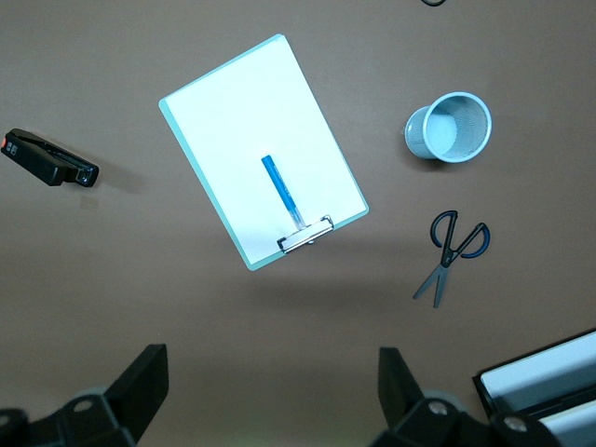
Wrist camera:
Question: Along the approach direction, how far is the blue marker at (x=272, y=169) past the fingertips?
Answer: 41.6 cm

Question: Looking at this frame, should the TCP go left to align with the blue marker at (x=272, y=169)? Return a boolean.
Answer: True

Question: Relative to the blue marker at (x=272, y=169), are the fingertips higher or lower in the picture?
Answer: Lower

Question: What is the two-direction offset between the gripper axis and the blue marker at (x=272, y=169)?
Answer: Left by 2.9 cm and up by 9.9 cm

